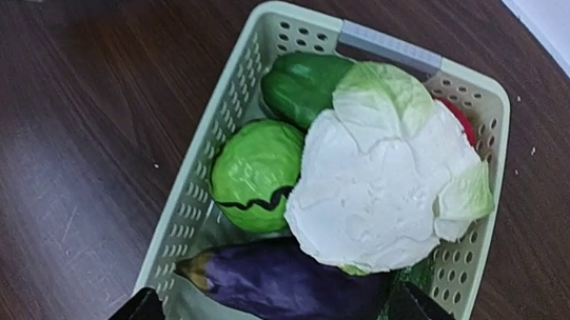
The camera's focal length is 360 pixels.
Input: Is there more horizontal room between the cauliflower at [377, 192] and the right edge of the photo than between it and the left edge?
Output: No.
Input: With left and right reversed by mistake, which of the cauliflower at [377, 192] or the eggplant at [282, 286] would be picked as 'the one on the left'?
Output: The cauliflower.
